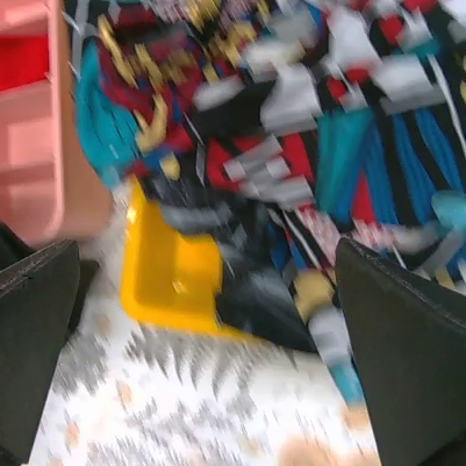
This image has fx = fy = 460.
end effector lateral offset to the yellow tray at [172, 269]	left 2.9 centimeters
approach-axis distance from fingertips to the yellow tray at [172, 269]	10.2 centimeters
